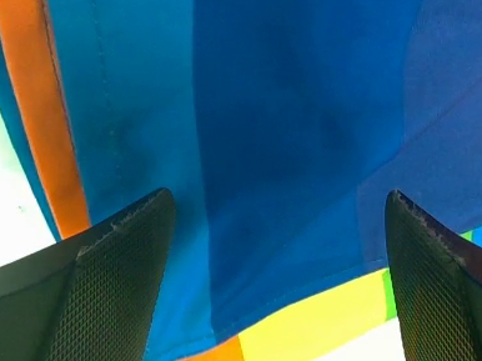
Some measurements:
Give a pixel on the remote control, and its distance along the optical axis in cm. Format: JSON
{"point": null, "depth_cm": null}
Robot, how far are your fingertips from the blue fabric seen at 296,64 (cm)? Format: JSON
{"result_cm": 4.1}
